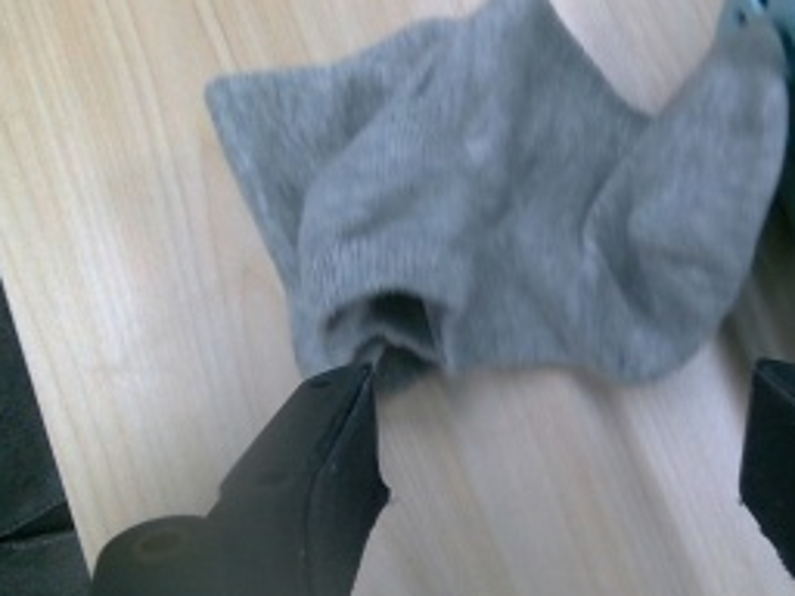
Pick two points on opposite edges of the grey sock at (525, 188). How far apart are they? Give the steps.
True size ≈ 12.0 cm
Endpoints: (241, 180), (772, 196)
Size in pixels = √((772 - 241)² + (196 - 180)²) = 531 px
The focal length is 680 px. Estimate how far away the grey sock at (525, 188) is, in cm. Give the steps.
Distance = focal length × true size / size in pixels = 680 × 12.0 / 531 = 15.4 cm
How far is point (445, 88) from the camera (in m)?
0.160
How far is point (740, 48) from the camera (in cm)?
14.2
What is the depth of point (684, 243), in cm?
15.0
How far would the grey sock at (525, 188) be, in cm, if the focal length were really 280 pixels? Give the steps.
Distance = focal length × true size / size in pixels = 280 × 12.0 / 531 = 6.3 cm
